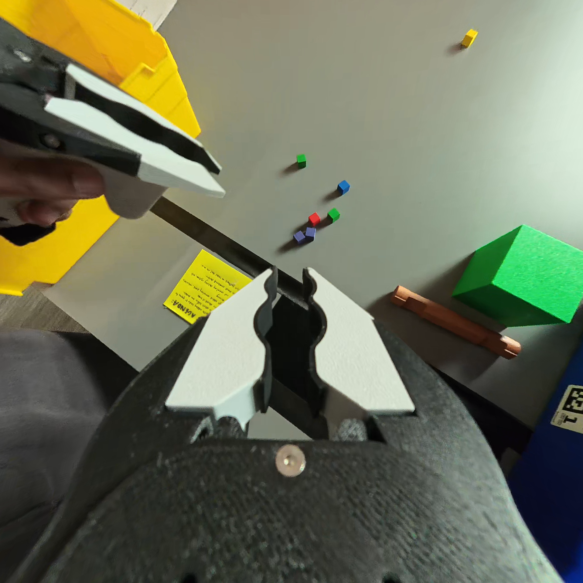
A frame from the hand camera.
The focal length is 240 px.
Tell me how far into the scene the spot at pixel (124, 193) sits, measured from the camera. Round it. 16 centimeters
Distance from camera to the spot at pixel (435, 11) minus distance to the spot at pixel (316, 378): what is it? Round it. 26 centimeters
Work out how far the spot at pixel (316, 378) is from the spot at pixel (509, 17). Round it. 53 centimeters
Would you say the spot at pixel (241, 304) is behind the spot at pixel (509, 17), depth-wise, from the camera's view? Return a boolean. False
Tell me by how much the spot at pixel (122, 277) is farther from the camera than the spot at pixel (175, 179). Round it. 13 centimeters
